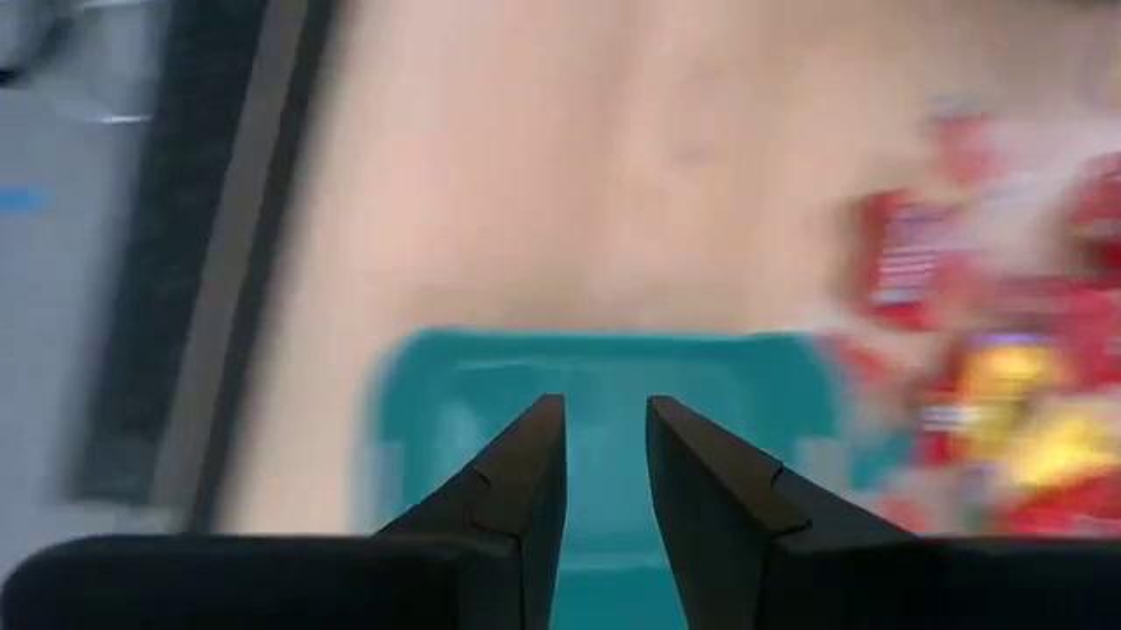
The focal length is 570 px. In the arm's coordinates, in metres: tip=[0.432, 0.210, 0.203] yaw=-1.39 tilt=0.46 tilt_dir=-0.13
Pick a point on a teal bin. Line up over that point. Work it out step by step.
Teal bin: pixel (465, 377)
Going straight down, the gripper lands at: (530, 390)
Gap right in the image ≈ -0.034 m
Gap up in the image ≈ 0.007 m
Image right, in the arm's axes = (cos(yaw), sin(yaw)) = (cos(-1.39), sin(-1.39)) = (0.180, -0.984)
Image up, in the arm's axes = (-sin(yaw), cos(yaw)) = (0.984, 0.180)
Move = gap right × image right + gap up × image up = -0.034 × (0.180, -0.984) + 0.007 × (0.984, 0.180) = (0.001, 0.035) m
Goal = tip + move = (0.432, 0.210) + (0.001, 0.035) = (0.433, 0.245) m
Distance to move = √(0.001² + 0.035²) = 0.035 m
Lined up already (within 0.02 m)? 0.035 ≥ 0.02, so no
